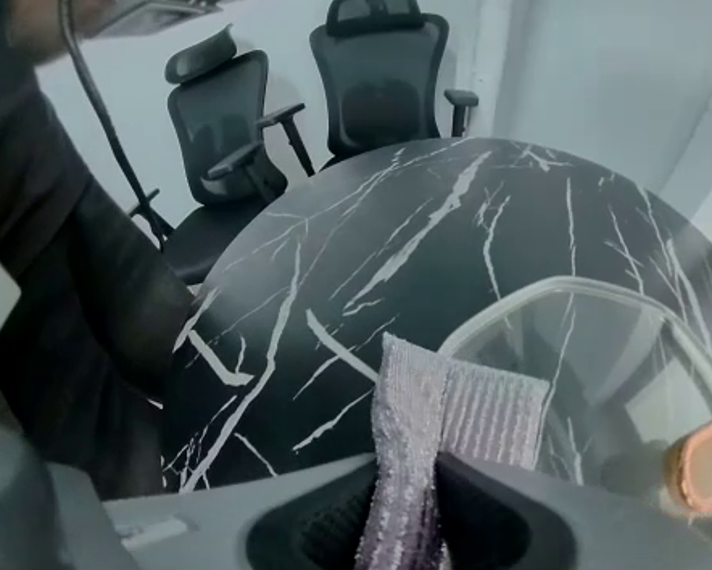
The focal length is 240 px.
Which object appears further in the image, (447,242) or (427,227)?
(427,227)

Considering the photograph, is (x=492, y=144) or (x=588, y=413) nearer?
(x=588, y=413)

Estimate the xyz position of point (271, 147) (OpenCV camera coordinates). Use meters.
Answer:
(-0.365, -0.571, 0.993)

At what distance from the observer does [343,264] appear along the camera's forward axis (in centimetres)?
23.0

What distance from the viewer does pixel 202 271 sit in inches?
33.20

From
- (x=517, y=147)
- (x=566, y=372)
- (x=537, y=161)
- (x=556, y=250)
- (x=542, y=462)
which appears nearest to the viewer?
(x=542, y=462)

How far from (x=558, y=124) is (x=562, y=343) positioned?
0.831m

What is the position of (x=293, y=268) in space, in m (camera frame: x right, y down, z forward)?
(-0.060, -0.017, 0.244)

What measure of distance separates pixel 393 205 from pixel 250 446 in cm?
27.1

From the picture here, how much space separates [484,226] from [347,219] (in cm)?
15.0

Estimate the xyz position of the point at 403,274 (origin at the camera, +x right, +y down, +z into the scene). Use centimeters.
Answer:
(4.0, -1.0, 20.7)

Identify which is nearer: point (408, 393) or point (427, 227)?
point (408, 393)

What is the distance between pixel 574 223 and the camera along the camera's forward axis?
0.703 ft

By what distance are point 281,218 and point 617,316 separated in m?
0.379

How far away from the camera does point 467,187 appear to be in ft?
0.948

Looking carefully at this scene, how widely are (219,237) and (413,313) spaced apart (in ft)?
3.248

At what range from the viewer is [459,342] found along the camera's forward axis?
15.1cm

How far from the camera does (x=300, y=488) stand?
5.8 cm

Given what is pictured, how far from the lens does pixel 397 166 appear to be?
14.12 inches

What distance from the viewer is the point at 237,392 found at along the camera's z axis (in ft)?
0.558

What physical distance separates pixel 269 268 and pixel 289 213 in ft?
0.327

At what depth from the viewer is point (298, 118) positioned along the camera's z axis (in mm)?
1040

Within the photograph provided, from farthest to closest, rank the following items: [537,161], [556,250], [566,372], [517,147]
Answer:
1. [517,147]
2. [537,161]
3. [556,250]
4. [566,372]
